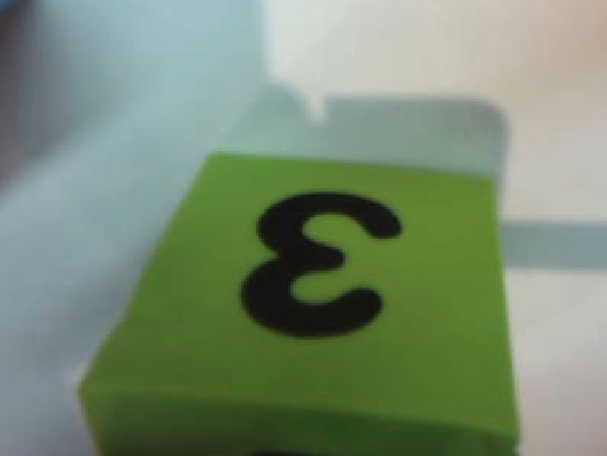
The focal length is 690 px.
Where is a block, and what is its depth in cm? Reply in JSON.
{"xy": [305, 360], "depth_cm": 7.5}
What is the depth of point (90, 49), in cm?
11.3
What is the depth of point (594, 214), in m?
0.127
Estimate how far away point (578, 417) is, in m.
0.152
